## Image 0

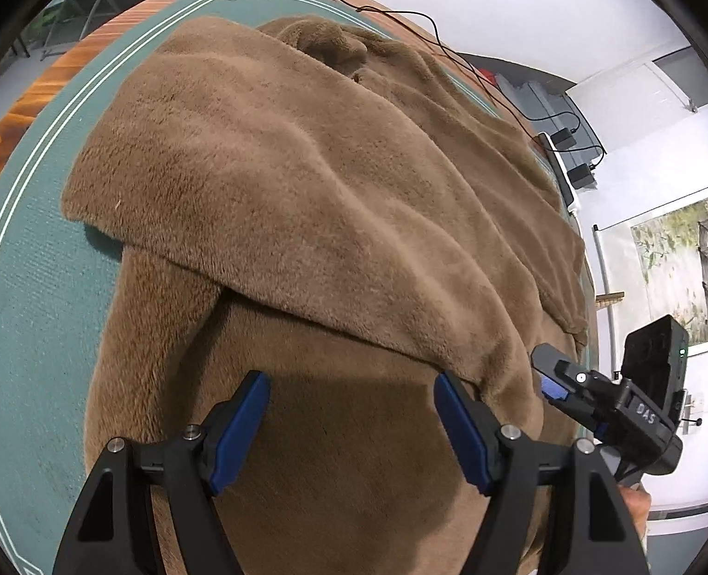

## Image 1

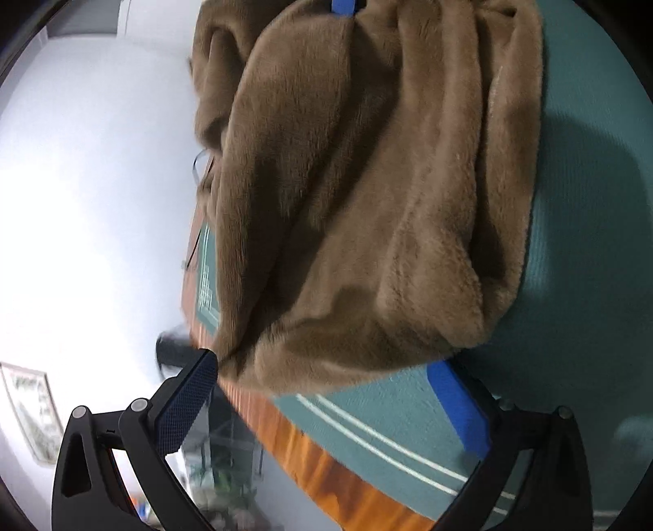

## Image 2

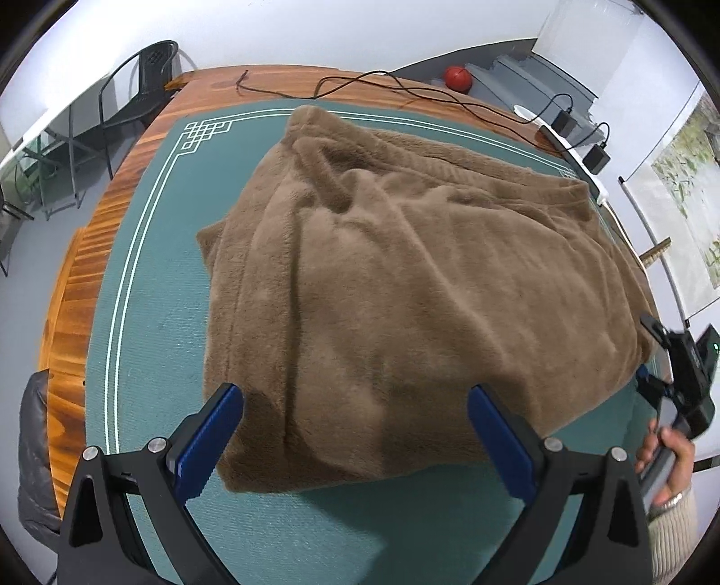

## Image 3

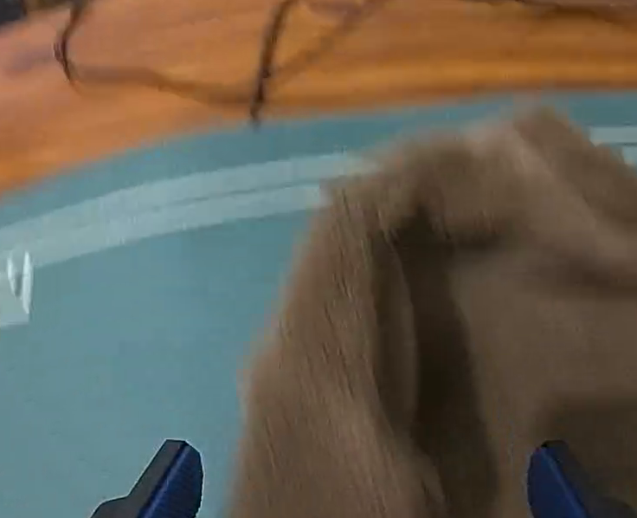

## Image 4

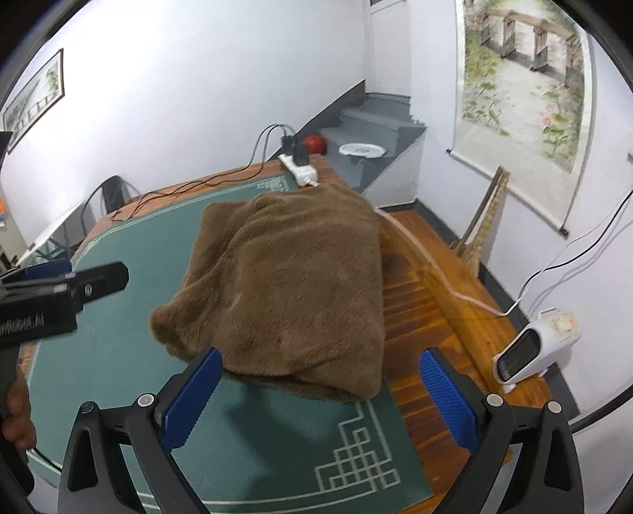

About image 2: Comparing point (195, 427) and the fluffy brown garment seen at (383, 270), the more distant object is the fluffy brown garment seen at (383, 270).
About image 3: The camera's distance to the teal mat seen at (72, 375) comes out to 8.1 inches.
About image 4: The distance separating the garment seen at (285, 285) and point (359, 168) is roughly 52.7 inches.
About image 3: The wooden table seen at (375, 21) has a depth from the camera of 11.8 inches.
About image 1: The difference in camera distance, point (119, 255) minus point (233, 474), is -36.0 inches.
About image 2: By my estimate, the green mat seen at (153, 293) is 7.0 inches from the camera.
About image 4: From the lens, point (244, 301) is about 9.5 inches away.
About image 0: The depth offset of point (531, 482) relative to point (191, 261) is -1.3 inches.
